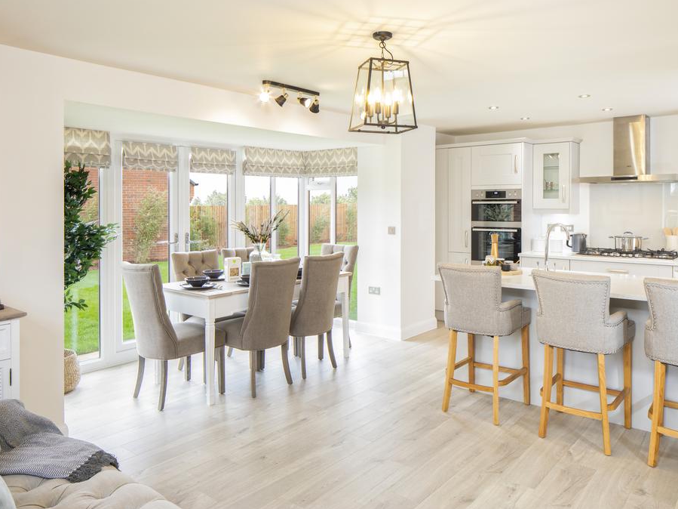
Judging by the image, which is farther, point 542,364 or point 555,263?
point 555,263

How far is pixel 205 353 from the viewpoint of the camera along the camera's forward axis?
415cm

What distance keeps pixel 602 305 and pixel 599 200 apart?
3518 mm

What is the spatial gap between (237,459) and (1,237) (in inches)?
74.3

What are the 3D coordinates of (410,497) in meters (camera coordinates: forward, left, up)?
(2.75, -0.36, -1.22)

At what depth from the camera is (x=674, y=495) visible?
2.71 meters

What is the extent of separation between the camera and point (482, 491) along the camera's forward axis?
2798 mm

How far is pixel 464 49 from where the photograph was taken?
3320 mm

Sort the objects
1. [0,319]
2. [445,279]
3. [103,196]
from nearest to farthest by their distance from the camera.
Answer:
1. [0,319]
2. [445,279]
3. [103,196]

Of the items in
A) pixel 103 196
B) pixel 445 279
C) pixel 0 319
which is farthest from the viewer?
pixel 103 196

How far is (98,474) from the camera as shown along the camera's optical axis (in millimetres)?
2061

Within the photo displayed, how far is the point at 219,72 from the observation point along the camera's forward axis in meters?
3.92

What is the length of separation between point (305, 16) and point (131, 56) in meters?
1.34

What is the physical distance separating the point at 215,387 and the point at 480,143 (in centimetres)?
422

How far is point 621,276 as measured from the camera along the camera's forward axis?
3.93 meters

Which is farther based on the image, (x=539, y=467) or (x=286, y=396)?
(x=286, y=396)

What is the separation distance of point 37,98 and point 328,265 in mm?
2364

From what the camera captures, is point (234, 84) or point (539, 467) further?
point (234, 84)

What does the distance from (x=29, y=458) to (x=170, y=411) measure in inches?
73.9

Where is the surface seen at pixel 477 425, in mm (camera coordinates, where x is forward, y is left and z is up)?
(3648, -929, -1142)

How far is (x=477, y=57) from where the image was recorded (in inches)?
138

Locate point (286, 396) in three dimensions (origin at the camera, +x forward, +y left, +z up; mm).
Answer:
(4236, 397, -1091)

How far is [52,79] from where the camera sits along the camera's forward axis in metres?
3.45
